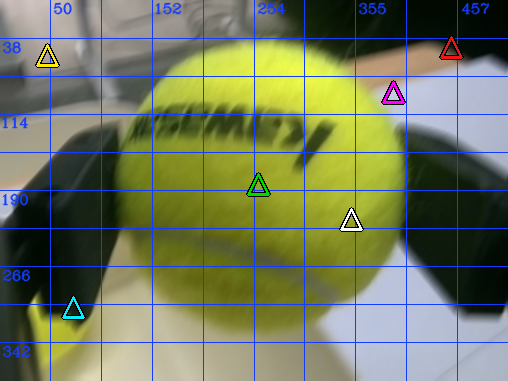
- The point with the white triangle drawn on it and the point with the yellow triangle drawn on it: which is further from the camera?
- the point with the yellow triangle drawn on it
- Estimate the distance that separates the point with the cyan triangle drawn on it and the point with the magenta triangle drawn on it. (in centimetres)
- approx. 54.6 cm
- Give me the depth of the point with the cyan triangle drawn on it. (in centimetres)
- approx. 7.9 cm
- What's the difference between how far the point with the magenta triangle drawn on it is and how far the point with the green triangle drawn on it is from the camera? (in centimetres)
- approx. 47.6 cm
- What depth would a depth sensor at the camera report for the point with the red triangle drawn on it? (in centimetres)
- approx. 149.6 cm
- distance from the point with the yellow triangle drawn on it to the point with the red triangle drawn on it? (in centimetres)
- approx. 167.1 cm
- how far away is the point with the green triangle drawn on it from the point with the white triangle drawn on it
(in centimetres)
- approx. 2.0 cm
